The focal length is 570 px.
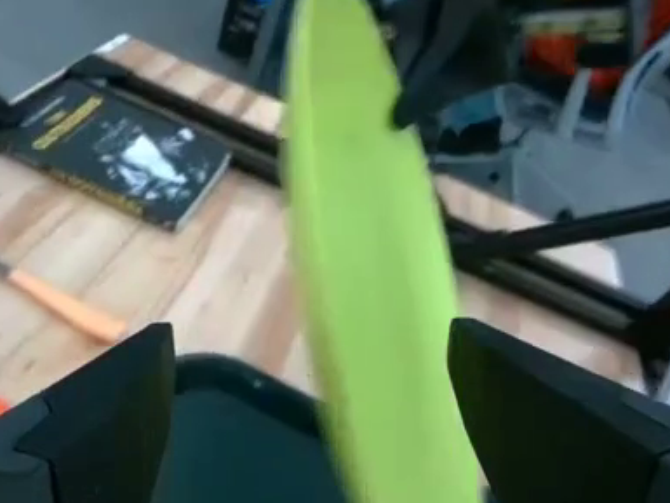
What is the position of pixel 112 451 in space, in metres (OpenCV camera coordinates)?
(-0.029, 0.026, 0.070)

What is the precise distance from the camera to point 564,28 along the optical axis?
0.316 metres

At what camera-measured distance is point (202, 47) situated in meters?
2.628

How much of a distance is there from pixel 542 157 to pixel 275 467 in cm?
280.5

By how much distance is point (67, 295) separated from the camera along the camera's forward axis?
449mm

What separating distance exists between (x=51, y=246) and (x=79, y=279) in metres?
0.045

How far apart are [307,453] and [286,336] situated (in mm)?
110

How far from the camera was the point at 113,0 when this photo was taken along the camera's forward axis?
2665mm

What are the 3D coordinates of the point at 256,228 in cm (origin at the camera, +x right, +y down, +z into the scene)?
(-8.4, -2.4, 59.5)

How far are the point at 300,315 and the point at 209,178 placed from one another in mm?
185

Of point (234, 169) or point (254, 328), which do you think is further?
point (234, 169)

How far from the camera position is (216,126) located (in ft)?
2.211

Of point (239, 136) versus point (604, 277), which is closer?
point (239, 136)

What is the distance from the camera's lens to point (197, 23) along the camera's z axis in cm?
279.0

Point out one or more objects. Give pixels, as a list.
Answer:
- plate (369,277)

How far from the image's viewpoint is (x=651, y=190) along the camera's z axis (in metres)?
3.152

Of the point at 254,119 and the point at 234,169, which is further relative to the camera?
the point at 254,119

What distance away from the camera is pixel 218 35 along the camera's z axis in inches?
109.03
